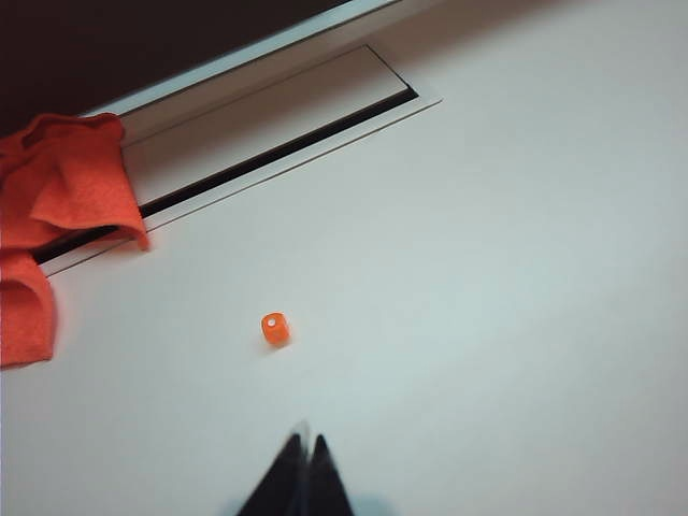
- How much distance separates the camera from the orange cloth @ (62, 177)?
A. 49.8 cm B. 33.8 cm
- B.
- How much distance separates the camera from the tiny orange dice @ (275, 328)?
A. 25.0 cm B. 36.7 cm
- A.
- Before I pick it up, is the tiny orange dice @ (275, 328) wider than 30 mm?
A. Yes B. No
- B.
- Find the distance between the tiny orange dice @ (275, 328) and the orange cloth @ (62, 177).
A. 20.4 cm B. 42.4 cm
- A.
